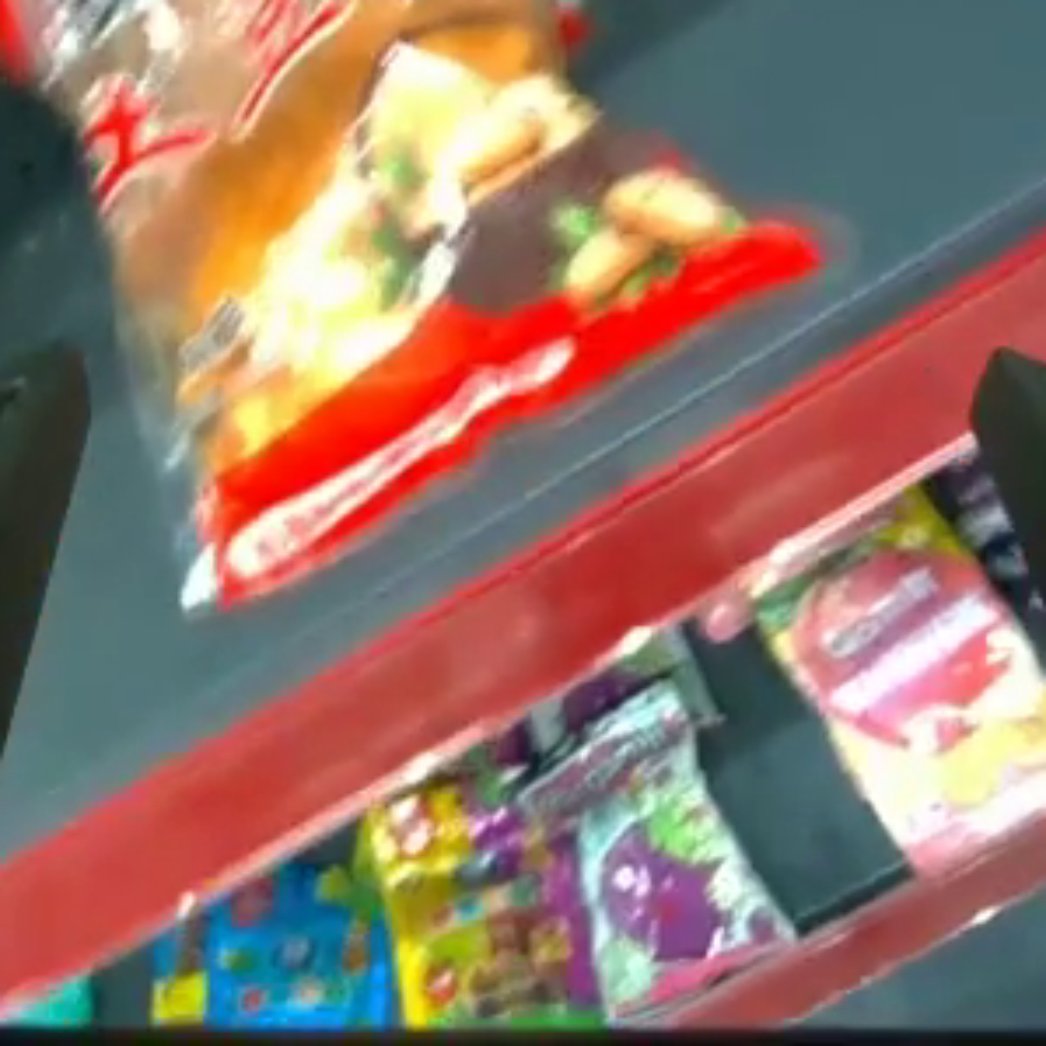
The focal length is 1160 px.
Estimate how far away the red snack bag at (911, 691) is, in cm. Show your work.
Actual span ~ 11.3 cm
Opposite edges: (834, 740), (1020, 623)
Span in pixels = sqrt((1020 - 834)**2 + (740 - 623)**2) = 220 px
Distance = focal length * actual span / span in pixels = 1160 * 11.3 / 220 = 59.6 cm
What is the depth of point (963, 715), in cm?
58.7
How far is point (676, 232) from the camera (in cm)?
27.7
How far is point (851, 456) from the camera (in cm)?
27.5
